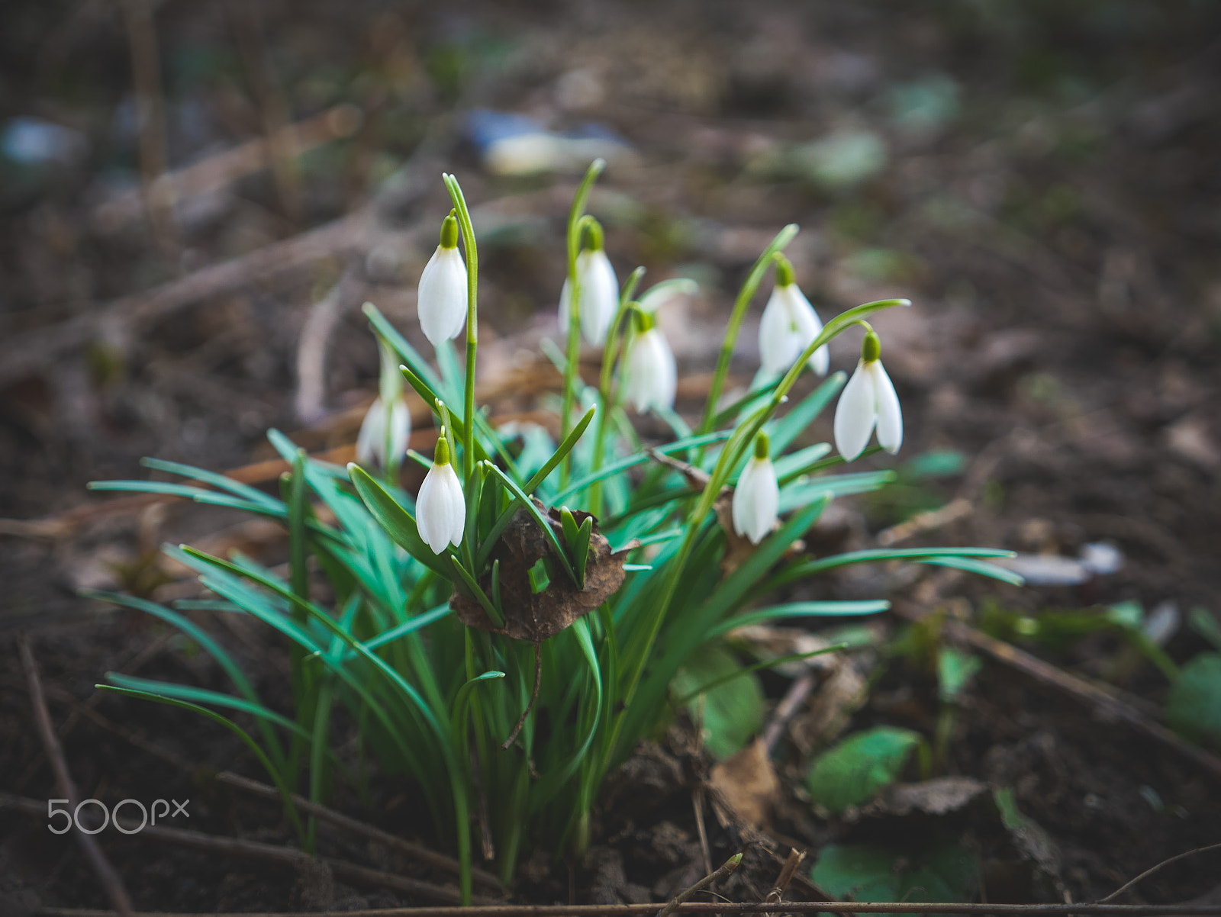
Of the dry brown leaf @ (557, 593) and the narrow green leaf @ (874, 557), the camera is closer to the dry brown leaf.
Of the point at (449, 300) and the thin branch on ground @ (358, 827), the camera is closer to the point at (449, 300).
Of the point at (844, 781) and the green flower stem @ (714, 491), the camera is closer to the green flower stem @ (714, 491).
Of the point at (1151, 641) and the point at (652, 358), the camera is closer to the point at (652, 358).
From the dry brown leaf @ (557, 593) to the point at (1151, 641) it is 21.6 centimeters.
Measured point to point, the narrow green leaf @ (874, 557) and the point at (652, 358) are 7.1 centimeters apart.
